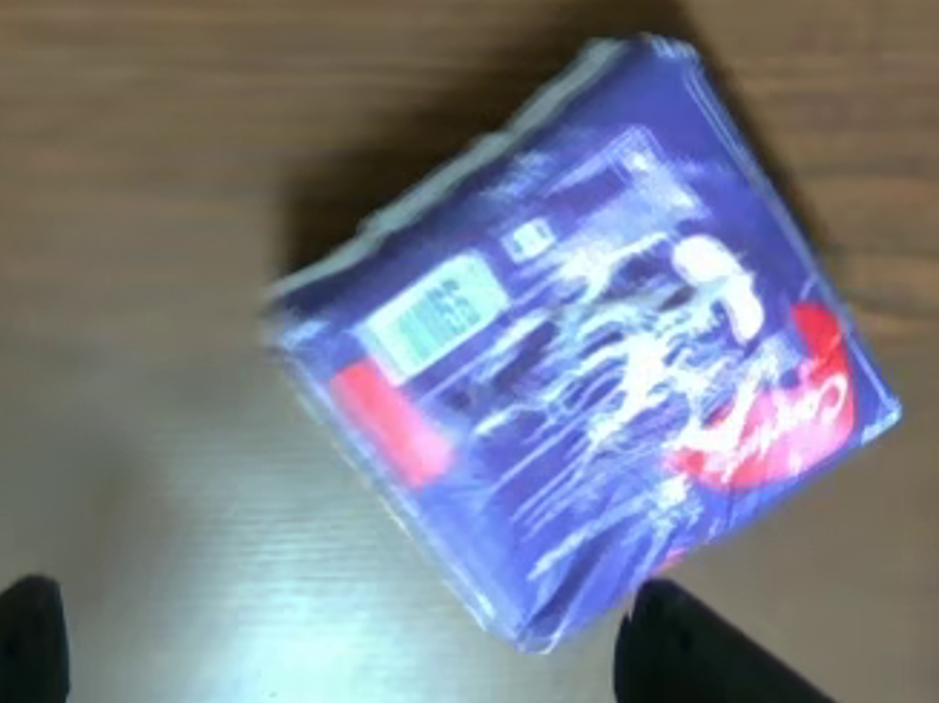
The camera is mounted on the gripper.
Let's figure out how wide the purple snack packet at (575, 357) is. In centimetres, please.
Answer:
13
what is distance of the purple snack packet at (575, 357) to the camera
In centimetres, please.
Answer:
25
